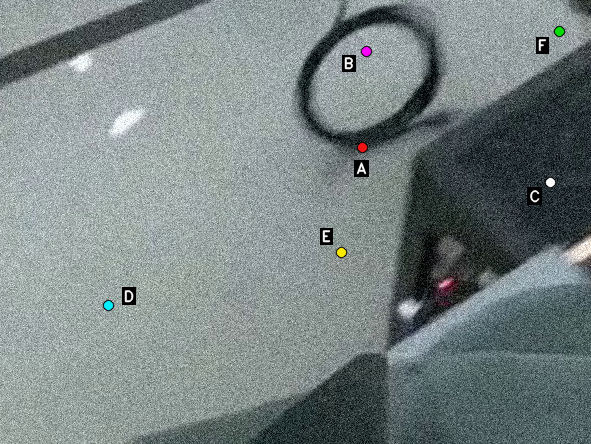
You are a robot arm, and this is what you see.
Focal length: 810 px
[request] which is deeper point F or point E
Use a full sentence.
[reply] Between point F and point E, the greater distance from the camera belongs to point F.
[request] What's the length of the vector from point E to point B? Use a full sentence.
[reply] The vector from point E to point B has a length of 44 cm.
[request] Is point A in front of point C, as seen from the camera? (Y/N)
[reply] N
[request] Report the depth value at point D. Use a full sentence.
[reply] In this image, the depth of point D is roughly 139 cm.
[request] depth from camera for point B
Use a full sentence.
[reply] The camera sees point B at a depth of 161 cm.
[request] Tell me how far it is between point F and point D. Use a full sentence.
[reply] Point D lies at a distance from point F of about 107 cm.
